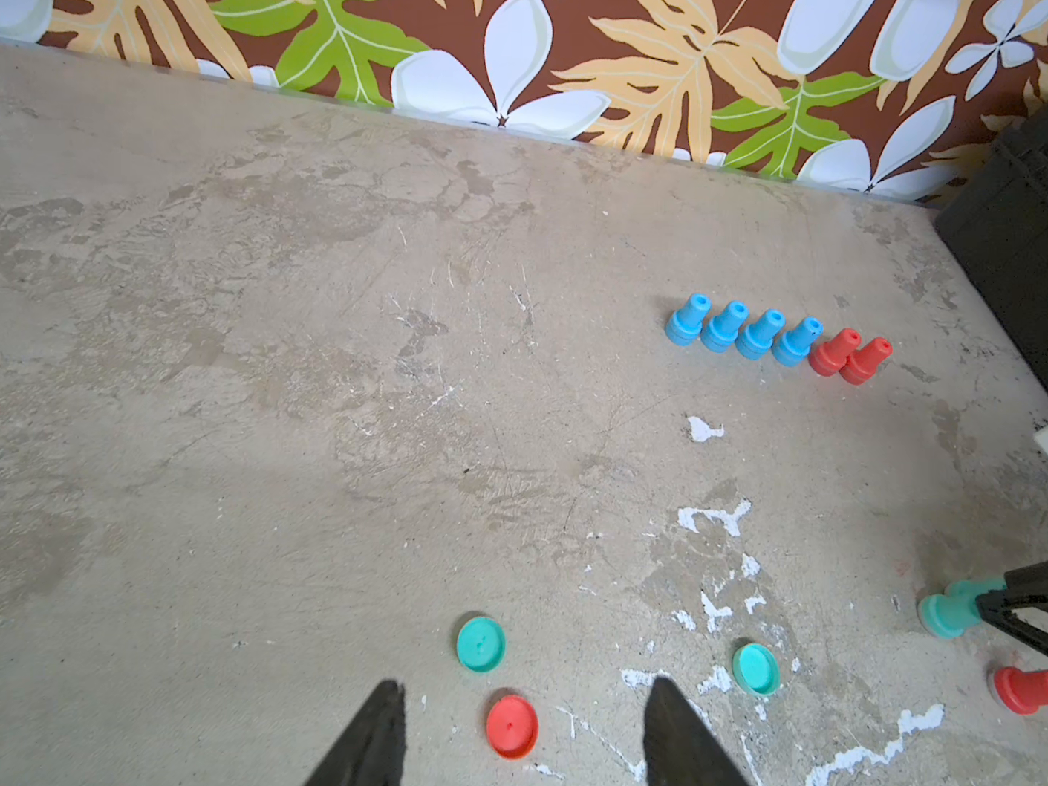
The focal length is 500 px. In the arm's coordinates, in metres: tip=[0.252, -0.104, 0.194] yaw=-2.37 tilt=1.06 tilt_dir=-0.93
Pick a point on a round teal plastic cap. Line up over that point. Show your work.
Round teal plastic cap: at (479, 638)
Going straight down, the gripper lands at: (439, 749)
Gap right in the picture ≈ 0.016 m
Gap up in the picture ≈ 0.048 m
Picture right, in the arm's axes = (cos(yaw), sin(yaw)) = (cos(-2.37), sin(-2.37)) = (-0.717, -0.697)
Picture up, in the arm's axes = (-sin(yaw), cos(yaw)) = (0.697, -0.717)
Move = gap right * picture right + gap up * picture up = 0.016 * (-0.717, -0.697) + 0.048 * (0.697, -0.717) = (0.022, -0.046) m
Target = tip + move = (0.252, -0.104) + (0.022, -0.046) = (0.274, -0.150) m
Length of the move = sqrt(0.022^2 + (-0.046)^2) = 0.051 m
Lined up before moving (within 0.02 m)? 0.051 >= 0.02, so no
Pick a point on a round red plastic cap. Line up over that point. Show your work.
Round red plastic cap: at (514, 715)
Going straight down, the gripper lands at: (439, 749)
Gap right in the picture ≈ 0.036 m
Gap up in the picture ≈ 0.014 m
Picture right, in the arm's axes = (cos(yaw), sin(yaw)) = (cos(-2.37), sin(-2.37)) = (-0.717, -0.697)
Picture up, in the arm's axes = (-sin(yaw), cos(yaw)) = (0.697, -0.717)
Move = gap right * picture right + gap up * picture up = 0.036 * (-0.717, -0.697) + 0.014 * (0.697, -0.717) = (-0.016, -0.035) m
Target = tip + move = (0.252, -0.104) + (-0.016, -0.035) = (0.236, -0.139) m
Length of the move = sqrt((-0.016)^2 + (-0.035)^2) = 0.038 m
Lined up before moving (within 0.02 m)? 0.038 >= 0.02, so no
